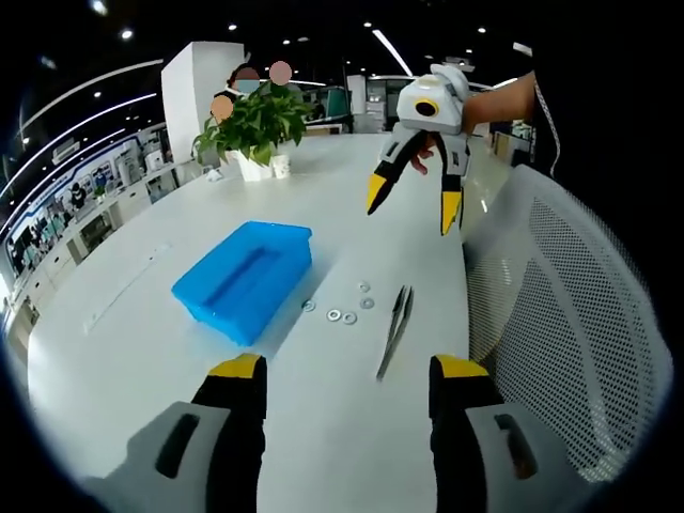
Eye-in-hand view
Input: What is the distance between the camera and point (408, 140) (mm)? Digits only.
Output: 238
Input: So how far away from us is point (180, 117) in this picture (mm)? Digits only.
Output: 2310
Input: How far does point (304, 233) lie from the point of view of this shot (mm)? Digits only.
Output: 291
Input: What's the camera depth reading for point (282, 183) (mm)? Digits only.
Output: 643
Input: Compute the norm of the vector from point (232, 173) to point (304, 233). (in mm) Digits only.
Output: 801
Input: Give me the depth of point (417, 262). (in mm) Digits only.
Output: 306
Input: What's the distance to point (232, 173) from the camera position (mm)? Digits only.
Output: 862
